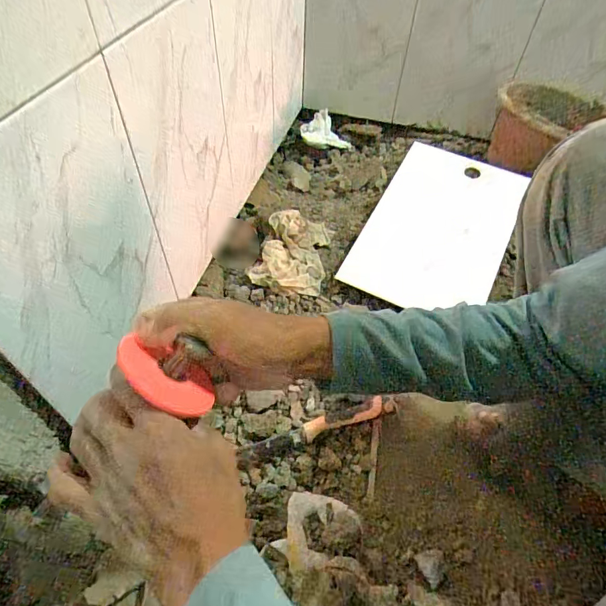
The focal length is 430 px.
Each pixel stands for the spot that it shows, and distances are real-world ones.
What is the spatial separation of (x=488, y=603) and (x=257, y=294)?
542mm

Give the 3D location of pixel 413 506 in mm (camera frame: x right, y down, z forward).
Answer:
(149, 275, 581)

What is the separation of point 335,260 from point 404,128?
54.7cm

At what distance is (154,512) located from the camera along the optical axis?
10.07 inches

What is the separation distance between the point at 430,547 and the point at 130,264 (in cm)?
52.1

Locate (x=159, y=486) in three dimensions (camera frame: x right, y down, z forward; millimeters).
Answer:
(-87, 111, 260)

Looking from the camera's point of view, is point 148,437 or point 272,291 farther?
point 272,291

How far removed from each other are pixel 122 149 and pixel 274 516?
478 millimetres

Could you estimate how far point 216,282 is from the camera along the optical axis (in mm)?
778

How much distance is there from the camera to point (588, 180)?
14.47 inches

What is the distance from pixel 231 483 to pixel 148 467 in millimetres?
54

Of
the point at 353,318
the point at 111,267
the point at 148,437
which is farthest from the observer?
the point at 111,267

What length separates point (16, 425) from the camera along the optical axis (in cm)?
43.4

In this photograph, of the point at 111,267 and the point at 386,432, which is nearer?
the point at 111,267

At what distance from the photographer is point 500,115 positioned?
40.33 inches

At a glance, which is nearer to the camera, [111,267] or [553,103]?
[111,267]

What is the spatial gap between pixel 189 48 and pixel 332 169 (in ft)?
1.684

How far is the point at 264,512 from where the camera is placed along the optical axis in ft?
1.799

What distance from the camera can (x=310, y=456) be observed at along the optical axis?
59.6 cm

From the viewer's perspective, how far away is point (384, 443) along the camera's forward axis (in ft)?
2.008

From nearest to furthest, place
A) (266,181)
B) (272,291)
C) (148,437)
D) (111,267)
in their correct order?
(148,437) < (111,267) < (272,291) < (266,181)

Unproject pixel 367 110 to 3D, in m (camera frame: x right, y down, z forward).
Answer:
(0.194, -0.579, 1.292)

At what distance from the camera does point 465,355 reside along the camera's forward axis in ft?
1.167
